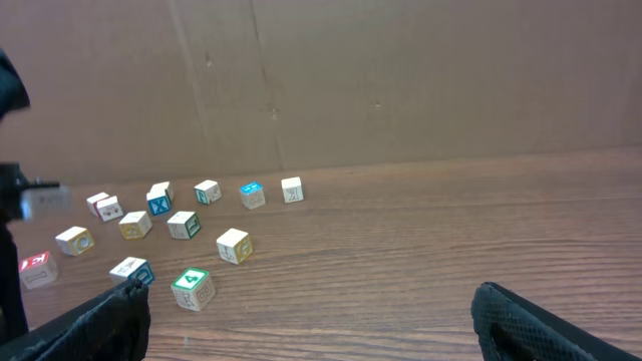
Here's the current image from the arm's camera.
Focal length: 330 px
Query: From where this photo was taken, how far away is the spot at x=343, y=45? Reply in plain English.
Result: The distance between the camera and the spot at x=343, y=45 comes out to 54.5 cm.
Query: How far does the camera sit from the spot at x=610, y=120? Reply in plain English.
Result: The spot at x=610, y=120 sits 54.9 cm from the camera.
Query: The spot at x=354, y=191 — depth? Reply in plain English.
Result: From the viewpoint of this photo, the spot at x=354, y=191 is 54.0 cm away.
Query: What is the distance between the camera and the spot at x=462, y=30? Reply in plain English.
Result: The range from the camera to the spot at x=462, y=30 is 51.6 cm.
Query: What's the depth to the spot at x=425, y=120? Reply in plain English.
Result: The estimated depth of the spot at x=425, y=120 from the camera is 58.4 cm.
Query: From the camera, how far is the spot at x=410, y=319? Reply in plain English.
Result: As far as I can tell, the spot at x=410, y=319 is 30.2 cm from the camera.
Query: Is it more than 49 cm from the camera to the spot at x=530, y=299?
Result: No
